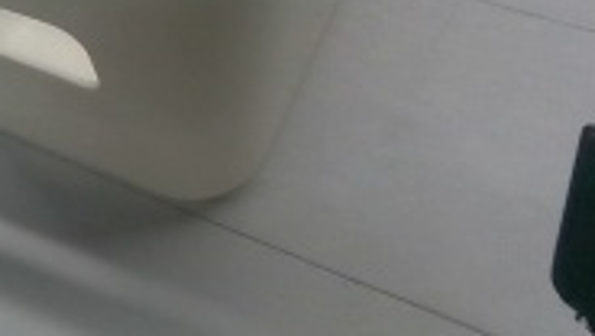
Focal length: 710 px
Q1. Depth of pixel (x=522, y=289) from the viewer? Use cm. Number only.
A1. 17.9

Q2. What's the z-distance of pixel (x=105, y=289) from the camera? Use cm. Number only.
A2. 16.9

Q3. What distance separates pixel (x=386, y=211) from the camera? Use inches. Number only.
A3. 7.3

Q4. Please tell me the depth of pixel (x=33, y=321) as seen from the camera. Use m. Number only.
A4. 0.163

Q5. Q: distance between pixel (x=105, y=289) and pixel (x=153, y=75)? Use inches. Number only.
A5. 2.9

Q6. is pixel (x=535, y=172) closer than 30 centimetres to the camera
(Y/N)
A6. Y.

